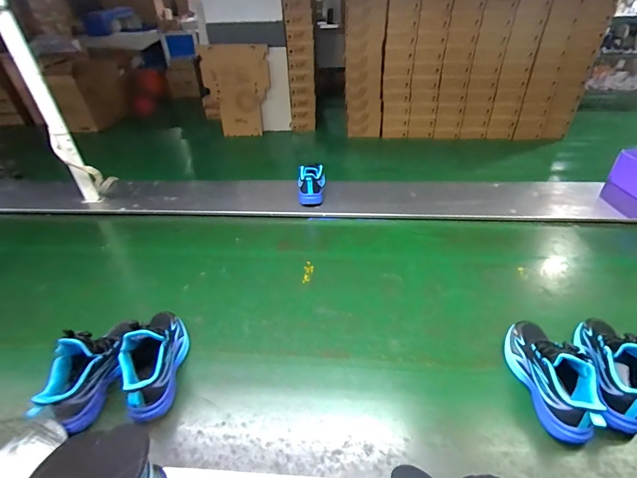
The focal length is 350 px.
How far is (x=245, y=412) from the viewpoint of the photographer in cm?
68.5

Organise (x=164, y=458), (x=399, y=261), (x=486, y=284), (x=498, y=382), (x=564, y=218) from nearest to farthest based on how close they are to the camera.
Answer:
(x=164, y=458) < (x=498, y=382) < (x=486, y=284) < (x=399, y=261) < (x=564, y=218)

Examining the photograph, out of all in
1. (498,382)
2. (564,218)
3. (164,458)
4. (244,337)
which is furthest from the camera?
(564,218)

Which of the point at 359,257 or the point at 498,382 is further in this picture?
the point at 359,257

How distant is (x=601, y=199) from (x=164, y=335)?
56.89 inches

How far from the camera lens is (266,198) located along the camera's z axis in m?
1.311

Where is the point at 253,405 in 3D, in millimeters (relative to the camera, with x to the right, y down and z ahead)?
(-127, 329, 698)

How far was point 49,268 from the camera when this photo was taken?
1152mm

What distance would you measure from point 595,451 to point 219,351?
76.0 centimetres

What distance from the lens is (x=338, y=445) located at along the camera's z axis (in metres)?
0.642

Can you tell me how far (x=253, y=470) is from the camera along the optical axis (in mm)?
614

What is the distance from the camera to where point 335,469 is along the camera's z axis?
61.2 cm

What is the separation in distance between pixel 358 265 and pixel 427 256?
0.686 ft

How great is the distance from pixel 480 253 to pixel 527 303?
205 mm

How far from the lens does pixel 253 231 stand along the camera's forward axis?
116.0 cm

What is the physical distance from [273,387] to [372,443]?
0.220 metres

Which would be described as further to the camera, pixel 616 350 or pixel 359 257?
pixel 359 257

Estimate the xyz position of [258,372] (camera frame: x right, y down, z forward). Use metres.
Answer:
(-0.130, 0.289, 0.766)

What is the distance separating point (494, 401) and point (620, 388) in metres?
0.211

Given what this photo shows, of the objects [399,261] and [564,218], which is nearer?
[399,261]

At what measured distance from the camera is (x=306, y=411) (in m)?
0.694

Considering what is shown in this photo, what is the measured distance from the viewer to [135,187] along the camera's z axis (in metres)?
1.317

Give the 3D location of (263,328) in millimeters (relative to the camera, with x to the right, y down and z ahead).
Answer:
(-135, 220, 872)
